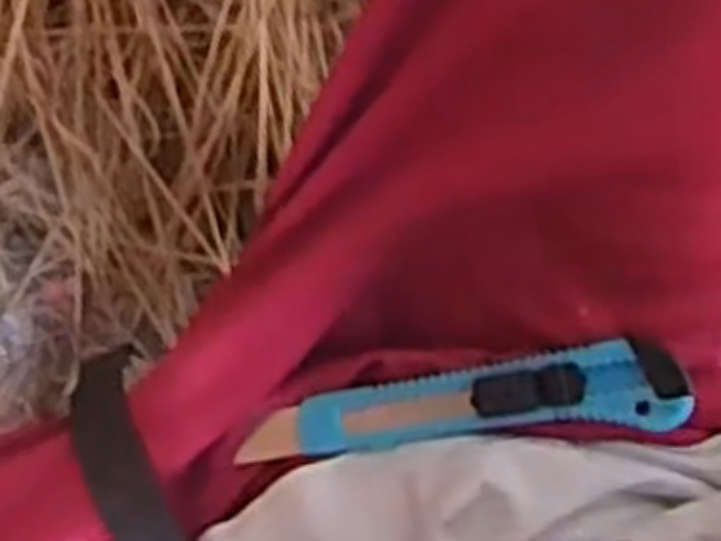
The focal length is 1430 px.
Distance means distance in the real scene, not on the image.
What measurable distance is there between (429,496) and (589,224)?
11.3cm

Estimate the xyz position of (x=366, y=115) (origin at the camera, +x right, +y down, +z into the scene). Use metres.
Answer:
(0.002, -0.053, 0.487)

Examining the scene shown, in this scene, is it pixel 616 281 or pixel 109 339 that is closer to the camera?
pixel 616 281

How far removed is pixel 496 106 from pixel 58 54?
0.376 meters

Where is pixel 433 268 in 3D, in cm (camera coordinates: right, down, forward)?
(2.6, -0.1, 51.6)

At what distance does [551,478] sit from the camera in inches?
19.81

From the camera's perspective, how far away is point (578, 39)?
449 millimetres

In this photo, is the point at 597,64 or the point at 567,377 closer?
the point at 597,64

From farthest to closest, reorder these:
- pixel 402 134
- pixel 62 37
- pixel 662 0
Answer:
pixel 62 37 → pixel 402 134 → pixel 662 0

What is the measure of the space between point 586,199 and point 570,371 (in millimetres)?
66

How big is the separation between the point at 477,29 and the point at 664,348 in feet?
0.452

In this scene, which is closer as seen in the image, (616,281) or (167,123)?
(616,281)

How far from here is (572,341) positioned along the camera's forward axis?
0.518 m

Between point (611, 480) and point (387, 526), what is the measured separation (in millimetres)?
83

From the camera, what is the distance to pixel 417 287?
52.3 cm

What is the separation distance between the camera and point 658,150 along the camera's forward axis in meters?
0.464

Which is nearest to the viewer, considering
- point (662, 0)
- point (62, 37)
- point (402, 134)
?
point (662, 0)

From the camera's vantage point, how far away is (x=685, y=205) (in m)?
0.476

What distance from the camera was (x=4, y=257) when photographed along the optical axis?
2.784 ft

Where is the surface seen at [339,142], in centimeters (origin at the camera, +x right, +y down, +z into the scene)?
(-0.7, -4.4, 49.4)

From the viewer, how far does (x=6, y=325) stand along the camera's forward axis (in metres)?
0.860

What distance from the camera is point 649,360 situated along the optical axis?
502mm
